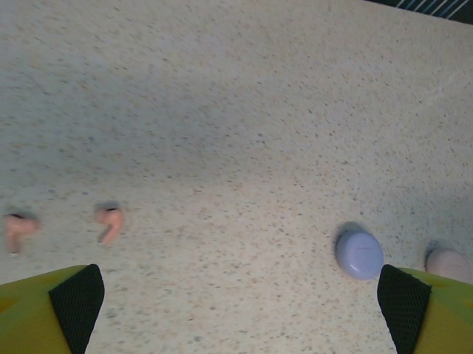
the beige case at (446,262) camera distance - 309 mm
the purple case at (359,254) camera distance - 283 mm
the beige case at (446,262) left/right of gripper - right
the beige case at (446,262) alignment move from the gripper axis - 224 mm right; 151 mm down
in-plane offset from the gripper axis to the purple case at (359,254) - 117 mm right; 124 mm down
